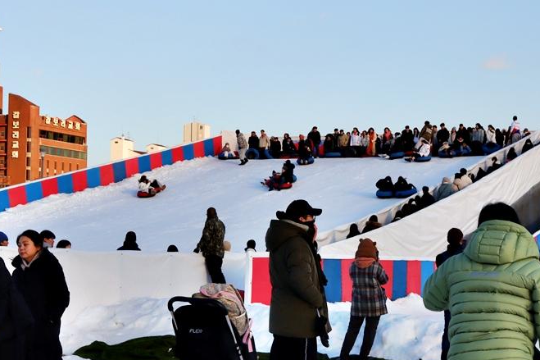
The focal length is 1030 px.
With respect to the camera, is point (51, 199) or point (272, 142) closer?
point (51, 199)

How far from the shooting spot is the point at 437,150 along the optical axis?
113 ft

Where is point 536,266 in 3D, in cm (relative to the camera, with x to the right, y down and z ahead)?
(123, 40, 469)

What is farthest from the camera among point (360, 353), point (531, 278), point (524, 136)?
point (524, 136)

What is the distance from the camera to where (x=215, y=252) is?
717 inches

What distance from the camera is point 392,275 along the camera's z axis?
16.7m

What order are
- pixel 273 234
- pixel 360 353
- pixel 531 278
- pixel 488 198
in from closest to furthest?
pixel 531 278 < pixel 273 234 < pixel 360 353 < pixel 488 198

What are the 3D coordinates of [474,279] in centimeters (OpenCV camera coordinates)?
(95, 46, 472)

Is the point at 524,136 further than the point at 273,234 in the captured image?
Yes

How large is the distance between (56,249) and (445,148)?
66.2ft

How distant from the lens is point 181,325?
23.6 ft

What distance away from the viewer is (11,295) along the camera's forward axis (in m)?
7.39

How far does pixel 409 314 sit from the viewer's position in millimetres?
14365

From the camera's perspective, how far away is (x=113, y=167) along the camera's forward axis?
32.6 meters

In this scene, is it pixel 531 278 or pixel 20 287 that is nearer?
pixel 531 278

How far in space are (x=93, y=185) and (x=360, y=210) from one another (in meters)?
9.23

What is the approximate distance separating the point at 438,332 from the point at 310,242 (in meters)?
5.72

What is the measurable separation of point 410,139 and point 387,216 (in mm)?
10602

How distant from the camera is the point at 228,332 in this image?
7062mm

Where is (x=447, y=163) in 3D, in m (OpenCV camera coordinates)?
(5.66, -0.52, 32.59)

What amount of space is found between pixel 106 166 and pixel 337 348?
64.7 ft

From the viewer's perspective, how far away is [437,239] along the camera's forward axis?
78.1 ft

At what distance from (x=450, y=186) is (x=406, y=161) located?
25.9 feet
